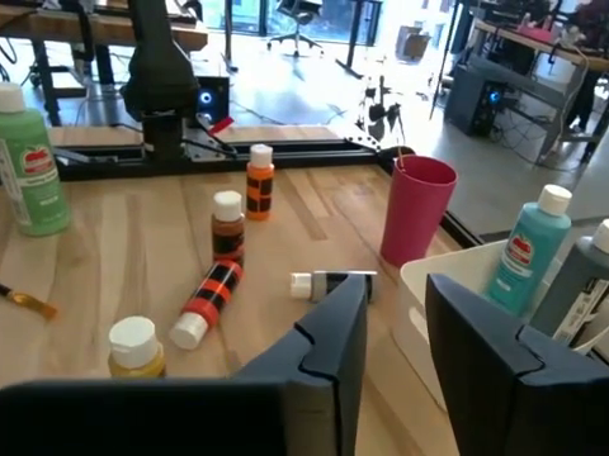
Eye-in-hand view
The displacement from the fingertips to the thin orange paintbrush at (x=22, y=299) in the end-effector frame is 0.33 m to the left, 0.15 m down and 0.24 m forward.
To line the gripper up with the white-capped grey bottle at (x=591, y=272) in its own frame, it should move 0.19 m to the right and 0.11 m down.
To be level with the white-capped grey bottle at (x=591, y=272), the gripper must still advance 0.23 m.
